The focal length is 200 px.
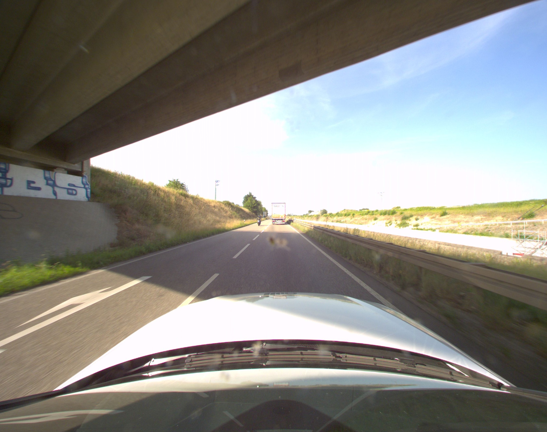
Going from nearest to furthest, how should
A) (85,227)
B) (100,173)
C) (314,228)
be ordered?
(85,227)
(314,228)
(100,173)

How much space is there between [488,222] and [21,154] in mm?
74322

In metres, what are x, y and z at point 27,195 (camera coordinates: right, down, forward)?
(-14.01, -1.10, 11.49)

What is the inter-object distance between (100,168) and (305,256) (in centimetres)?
2331

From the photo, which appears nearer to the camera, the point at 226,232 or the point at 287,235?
the point at 287,235

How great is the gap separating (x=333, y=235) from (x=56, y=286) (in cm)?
1016

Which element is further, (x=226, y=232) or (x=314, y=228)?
(x=226, y=232)

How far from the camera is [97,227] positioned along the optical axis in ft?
37.1

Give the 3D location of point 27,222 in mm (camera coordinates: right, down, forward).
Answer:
(-10438, 324, 8542)

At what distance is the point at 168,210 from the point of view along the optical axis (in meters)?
21.2

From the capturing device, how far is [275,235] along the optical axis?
17.2 m

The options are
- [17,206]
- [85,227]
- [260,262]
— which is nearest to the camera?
[260,262]

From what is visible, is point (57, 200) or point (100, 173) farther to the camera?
point (100, 173)

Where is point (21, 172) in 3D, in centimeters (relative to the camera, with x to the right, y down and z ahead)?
(-1400, -230, 1119)

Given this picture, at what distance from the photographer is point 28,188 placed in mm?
11499

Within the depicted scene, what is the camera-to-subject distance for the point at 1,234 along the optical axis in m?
7.40

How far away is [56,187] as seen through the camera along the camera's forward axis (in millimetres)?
13020

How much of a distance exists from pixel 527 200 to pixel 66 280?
75.9 meters

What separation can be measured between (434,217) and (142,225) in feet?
261

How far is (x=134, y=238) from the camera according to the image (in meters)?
12.4

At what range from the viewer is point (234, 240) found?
535 inches

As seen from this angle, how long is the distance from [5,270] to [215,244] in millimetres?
7159

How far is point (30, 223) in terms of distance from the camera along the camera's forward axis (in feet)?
28.3
